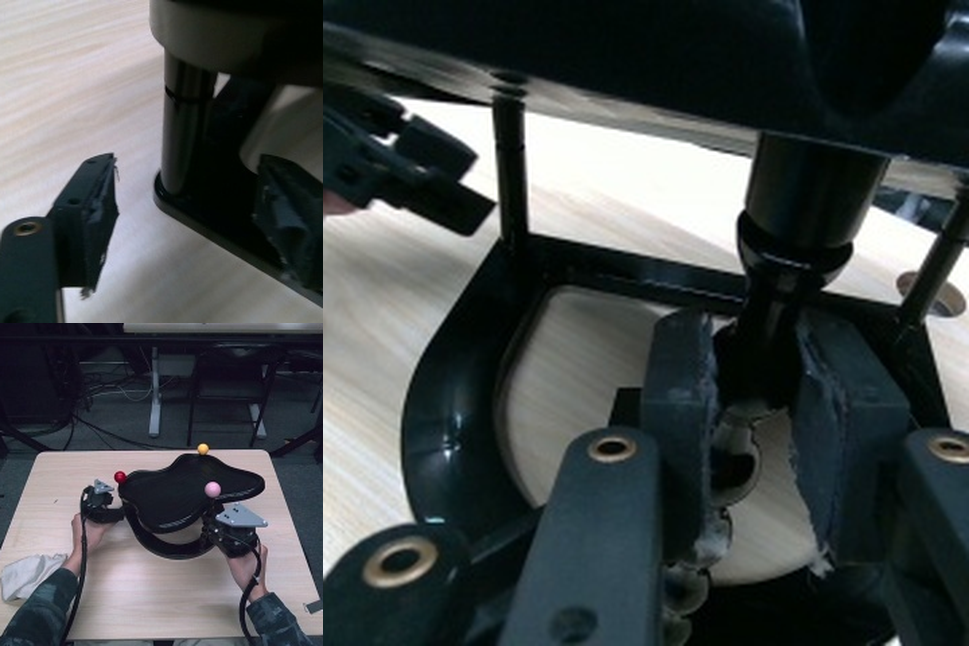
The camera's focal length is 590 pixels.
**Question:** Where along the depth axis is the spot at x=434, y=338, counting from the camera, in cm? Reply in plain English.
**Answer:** About 30 centimeters.

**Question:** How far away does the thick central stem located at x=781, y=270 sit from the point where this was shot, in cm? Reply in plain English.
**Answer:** The thick central stem located at x=781, y=270 sits about 8 centimeters away.

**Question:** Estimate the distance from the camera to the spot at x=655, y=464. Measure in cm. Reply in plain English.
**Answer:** Depth: 7 centimeters.

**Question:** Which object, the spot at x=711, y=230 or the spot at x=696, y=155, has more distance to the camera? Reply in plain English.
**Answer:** The spot at x=696, y=155 is more distant.

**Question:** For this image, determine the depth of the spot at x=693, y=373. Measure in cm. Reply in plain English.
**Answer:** The depth is 8 centimeters.

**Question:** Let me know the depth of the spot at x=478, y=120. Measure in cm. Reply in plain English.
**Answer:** Roughly 50 centimeters.

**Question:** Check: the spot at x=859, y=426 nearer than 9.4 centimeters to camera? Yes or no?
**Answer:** yes

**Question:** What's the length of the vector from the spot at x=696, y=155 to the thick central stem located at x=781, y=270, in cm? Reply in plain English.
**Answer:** Straight line: 44 centimeters.

